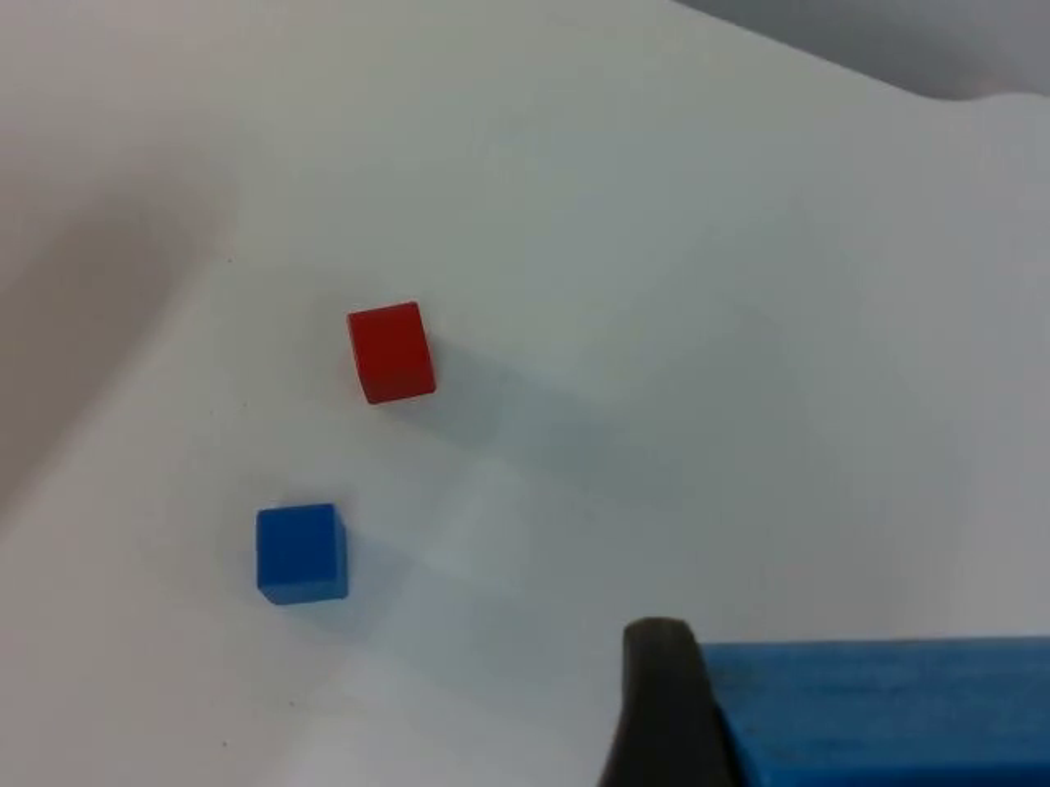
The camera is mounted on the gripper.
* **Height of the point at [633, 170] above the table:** 0.0 cm
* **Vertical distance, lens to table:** 38.6 cm
